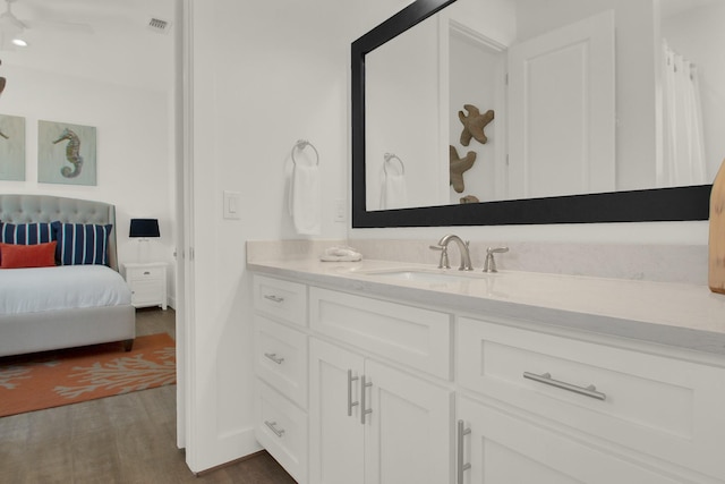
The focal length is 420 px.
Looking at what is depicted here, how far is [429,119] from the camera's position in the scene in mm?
1836

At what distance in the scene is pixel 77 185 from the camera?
15.6ft

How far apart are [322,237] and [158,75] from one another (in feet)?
12.2

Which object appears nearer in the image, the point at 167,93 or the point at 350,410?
the point at 350,410

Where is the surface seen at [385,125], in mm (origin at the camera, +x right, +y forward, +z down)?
(114, 2051, -572)

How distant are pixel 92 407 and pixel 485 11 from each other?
279 cm

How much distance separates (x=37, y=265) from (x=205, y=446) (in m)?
3.42

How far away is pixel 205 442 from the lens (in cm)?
173

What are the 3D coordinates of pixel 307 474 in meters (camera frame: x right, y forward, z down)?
(-0.19, 1.42, 0.79)

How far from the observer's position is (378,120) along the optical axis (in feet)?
6.82

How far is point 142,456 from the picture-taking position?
1846mm

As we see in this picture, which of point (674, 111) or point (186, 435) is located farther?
point (186, 435)

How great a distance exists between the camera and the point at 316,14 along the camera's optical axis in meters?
2.07

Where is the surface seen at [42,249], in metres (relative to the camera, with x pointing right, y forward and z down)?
(-3.13, 4.09, 0.08)

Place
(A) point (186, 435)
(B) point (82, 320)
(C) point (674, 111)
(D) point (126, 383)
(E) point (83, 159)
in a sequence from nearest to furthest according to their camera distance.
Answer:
(C) point (674, 111) < (A) point (186, 435) < (D) point (126, 383) < (B) point (82, 320) < (E) point (83, 159)

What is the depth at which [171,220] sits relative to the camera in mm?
5320

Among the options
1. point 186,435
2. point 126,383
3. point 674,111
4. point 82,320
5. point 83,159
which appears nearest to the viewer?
point 674,111

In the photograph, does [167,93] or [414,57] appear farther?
[167,93]

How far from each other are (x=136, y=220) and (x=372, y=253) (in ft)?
12.5

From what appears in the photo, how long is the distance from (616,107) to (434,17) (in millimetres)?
932

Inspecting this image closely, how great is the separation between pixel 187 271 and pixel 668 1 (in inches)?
72.3

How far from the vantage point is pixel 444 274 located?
149 centimetres

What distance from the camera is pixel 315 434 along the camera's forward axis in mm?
1389
